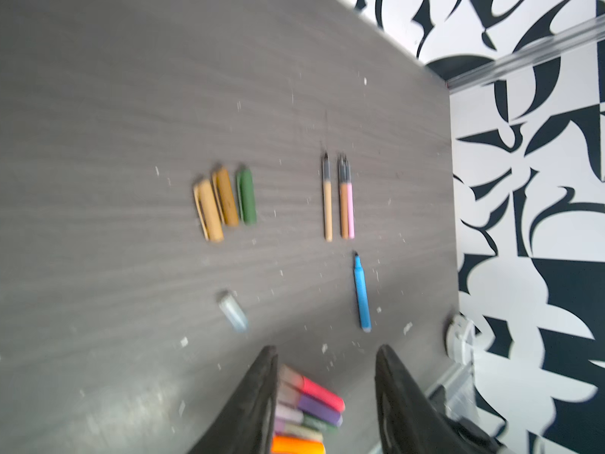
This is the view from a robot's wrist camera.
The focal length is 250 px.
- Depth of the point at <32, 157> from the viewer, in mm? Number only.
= 203
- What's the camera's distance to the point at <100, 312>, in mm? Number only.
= 226
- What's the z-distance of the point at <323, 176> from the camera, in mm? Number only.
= 372
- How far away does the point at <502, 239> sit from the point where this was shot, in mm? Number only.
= 650
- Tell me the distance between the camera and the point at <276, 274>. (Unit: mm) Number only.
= 326
